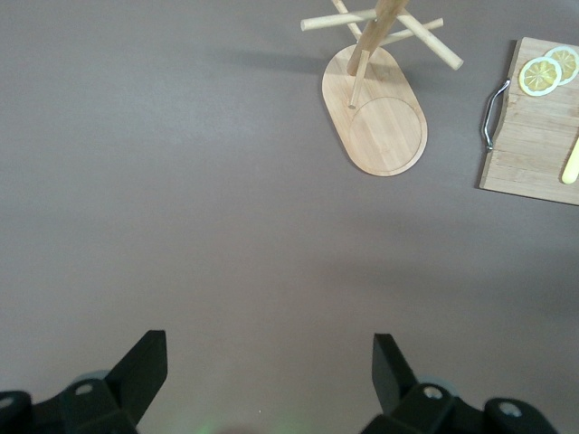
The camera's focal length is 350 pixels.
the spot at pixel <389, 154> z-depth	0.578 m.
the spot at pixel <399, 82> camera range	0.559 m.
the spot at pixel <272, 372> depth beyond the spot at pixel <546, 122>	0.102 m.
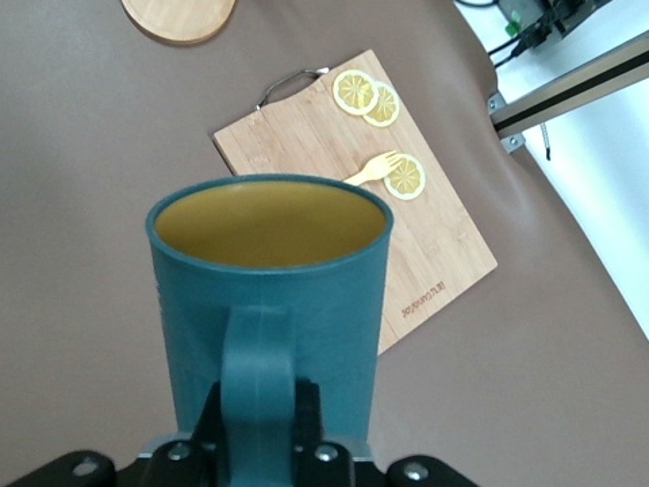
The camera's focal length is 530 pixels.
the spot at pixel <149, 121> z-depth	0.597 m.
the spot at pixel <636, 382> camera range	0.780 m.
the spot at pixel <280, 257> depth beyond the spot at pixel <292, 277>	0.064 m.
